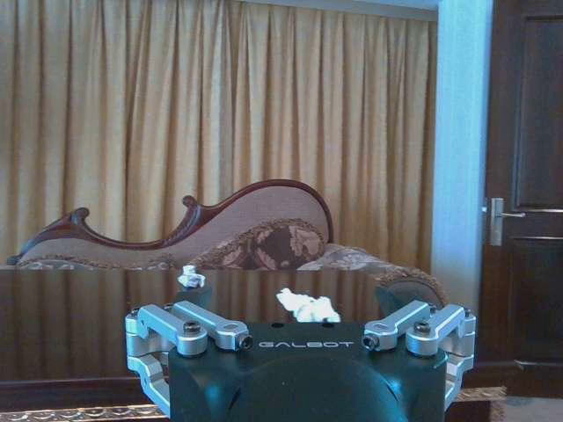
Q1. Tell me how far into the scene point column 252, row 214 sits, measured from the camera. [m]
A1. About 1.87 meters.

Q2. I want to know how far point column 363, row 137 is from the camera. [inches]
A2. Close to 102 inches.

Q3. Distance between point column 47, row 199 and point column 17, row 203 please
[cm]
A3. Estimated: 18 centimeters.

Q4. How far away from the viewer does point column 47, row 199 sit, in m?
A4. Maybe 2.27 meters.

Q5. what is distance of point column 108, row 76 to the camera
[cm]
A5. Roughly 230 centimeters.

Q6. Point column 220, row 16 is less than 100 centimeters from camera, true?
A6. no

